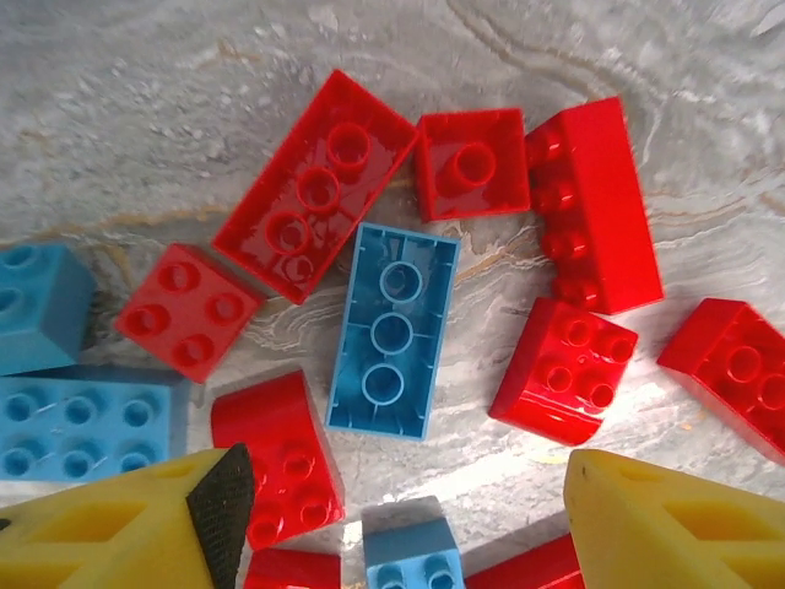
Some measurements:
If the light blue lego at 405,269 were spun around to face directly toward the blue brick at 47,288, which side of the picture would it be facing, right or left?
left
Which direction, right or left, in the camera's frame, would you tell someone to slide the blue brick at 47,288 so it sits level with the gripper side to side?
right
